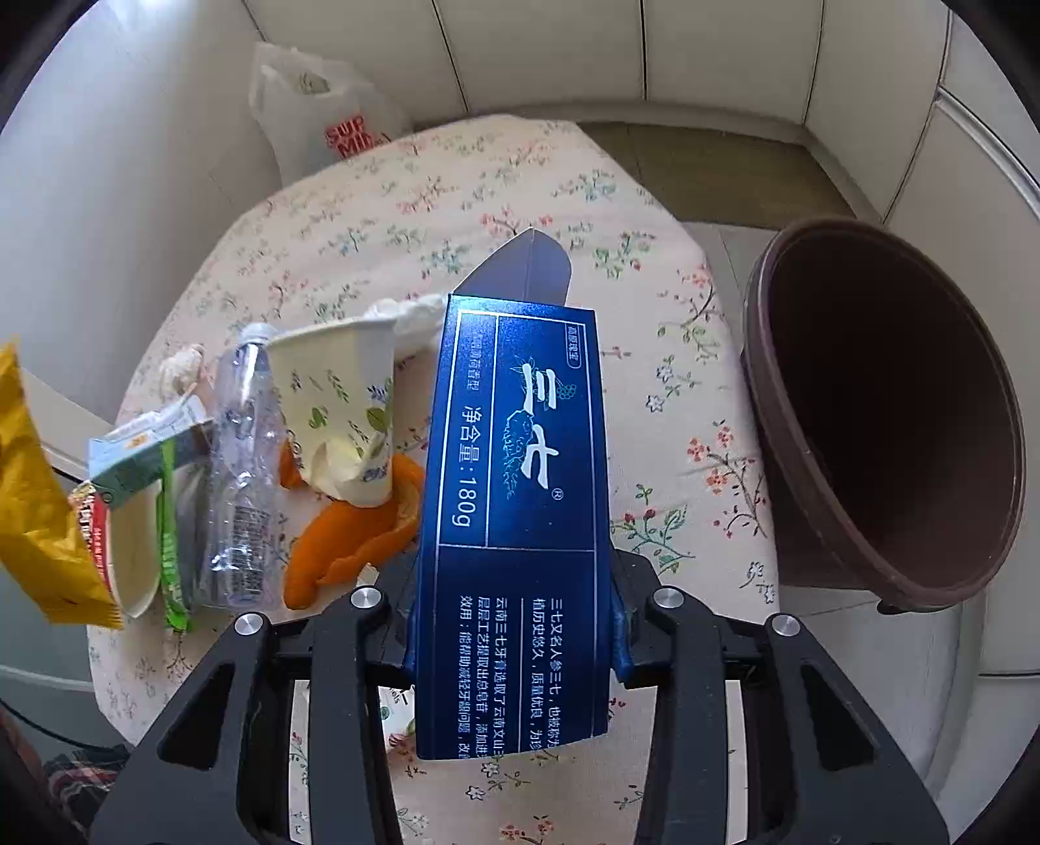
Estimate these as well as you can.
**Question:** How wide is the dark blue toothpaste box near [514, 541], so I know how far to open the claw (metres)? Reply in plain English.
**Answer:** The breadth of the dark blue toothpaste box near [514, 541] is about 0.042 metres.

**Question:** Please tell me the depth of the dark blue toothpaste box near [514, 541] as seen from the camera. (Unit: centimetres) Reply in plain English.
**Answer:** Along the camera's viewing axis, the dark blue toothpaste box near [514, 541] is 8.5 centimetres out.

